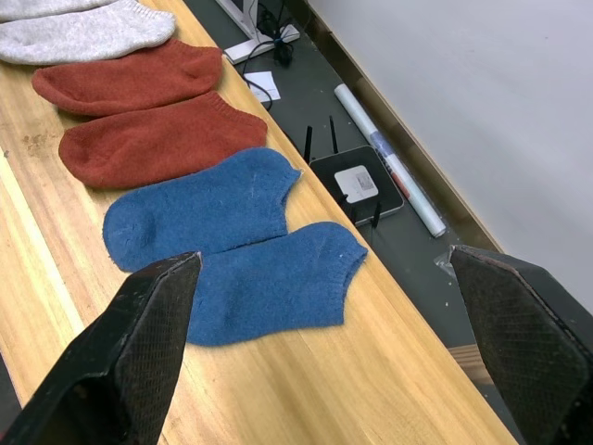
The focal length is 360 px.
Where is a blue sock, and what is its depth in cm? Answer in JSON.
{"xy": [283, 283], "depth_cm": 30.2}
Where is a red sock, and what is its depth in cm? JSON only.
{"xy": [170, 73], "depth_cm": 37.3}
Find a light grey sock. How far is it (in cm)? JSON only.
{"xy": [109, 31], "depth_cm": 38.3}
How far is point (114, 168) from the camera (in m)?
0.31
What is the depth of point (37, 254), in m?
0.28
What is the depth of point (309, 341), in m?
0.29
